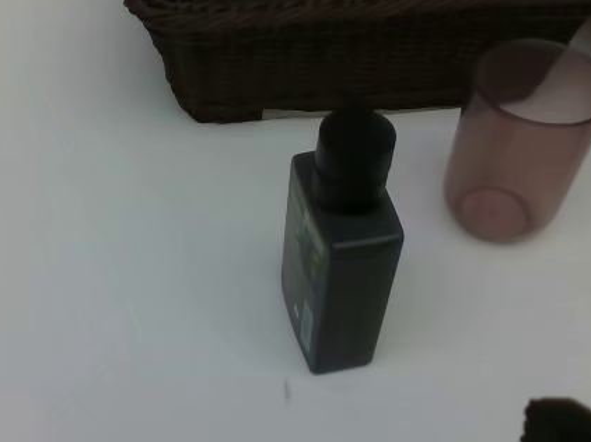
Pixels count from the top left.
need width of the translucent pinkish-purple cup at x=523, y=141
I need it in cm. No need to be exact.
It's about 6 centimeters across.
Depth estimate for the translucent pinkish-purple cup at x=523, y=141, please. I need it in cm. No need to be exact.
That's 42 centimeters.
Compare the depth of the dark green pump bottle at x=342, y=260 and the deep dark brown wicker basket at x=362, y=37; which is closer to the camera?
I'd say the dark green pump bottle.
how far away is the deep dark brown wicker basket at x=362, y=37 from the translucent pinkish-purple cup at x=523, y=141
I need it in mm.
approx 117 millimeters
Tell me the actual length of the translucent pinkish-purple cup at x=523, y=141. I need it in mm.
Maybe 112 millimeters.
